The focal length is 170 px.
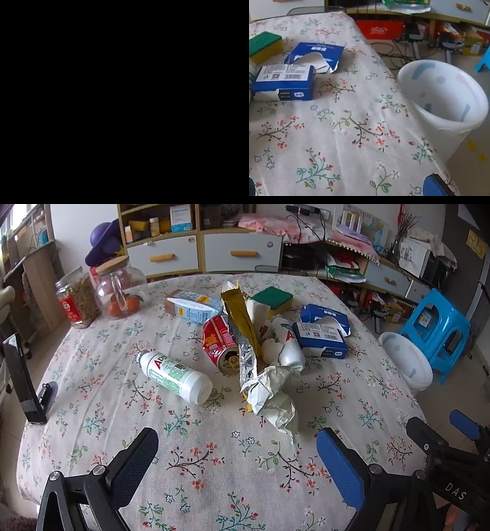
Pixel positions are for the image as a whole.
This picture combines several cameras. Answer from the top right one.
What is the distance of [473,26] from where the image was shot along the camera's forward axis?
1.108 m

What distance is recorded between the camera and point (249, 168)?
6.81 inches

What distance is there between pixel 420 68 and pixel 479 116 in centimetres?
16.6

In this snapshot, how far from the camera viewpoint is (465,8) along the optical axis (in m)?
0.945

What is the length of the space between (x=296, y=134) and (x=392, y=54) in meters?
0.799

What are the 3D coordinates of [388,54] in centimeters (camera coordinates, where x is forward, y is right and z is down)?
(93.6, 9.9, -22.3)

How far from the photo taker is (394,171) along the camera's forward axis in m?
0.199

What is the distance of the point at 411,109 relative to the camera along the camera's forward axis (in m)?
0.276

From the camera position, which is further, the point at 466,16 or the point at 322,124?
the point at 466,16

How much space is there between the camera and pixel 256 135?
8.07 inches

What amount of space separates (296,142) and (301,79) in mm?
95

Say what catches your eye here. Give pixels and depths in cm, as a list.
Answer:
- bin (443,99): 44.0 cm

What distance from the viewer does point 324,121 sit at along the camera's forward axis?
23.8cm

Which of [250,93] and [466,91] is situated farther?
[466,91]

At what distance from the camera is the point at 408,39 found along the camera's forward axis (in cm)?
99.4

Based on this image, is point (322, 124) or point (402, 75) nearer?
point (322, 124)

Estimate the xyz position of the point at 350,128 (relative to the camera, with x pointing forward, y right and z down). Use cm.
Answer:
(23.5, -2.4, 3.9)

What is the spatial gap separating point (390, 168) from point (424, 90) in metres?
0.287
